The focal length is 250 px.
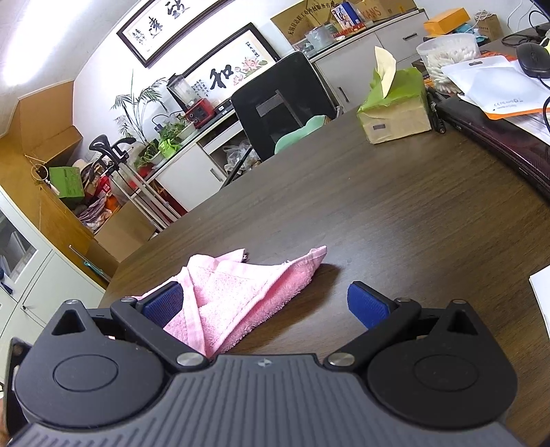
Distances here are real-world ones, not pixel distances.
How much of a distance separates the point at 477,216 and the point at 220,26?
205.0 centimetres

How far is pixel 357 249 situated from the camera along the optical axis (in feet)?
0.728

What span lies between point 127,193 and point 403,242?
165.2 centimetres

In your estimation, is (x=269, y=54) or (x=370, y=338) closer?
(x=370, y=338)

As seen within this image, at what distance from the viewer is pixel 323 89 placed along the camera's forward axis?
2.752 ft

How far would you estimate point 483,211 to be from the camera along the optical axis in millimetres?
153

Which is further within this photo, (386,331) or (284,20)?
(284,20)

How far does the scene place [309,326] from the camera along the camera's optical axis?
195 millimetres

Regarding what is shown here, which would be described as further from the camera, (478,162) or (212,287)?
(212,287)

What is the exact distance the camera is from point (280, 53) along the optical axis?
1588 mm

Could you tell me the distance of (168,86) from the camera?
61.78 inches

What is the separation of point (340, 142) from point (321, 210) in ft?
0.523

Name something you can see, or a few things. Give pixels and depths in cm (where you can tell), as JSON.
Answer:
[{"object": "black office chair", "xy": [282, 110], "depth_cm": 100.1}, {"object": "dark laptop", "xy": [498, 138]}, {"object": "white sheet", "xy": [541, 296]}, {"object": "green-topped tissue box", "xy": [395, 103], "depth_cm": 26.5}, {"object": "towel", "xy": [237, 296], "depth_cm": 24.1}]

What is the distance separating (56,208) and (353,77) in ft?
7.370

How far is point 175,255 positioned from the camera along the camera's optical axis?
47.9cm

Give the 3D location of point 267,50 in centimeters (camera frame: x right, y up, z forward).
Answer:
(0.6, 128.2, 156.9)

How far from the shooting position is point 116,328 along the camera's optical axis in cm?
7.8

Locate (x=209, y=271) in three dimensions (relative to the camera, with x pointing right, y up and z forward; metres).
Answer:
(-0.069, -0.055, 0.301)
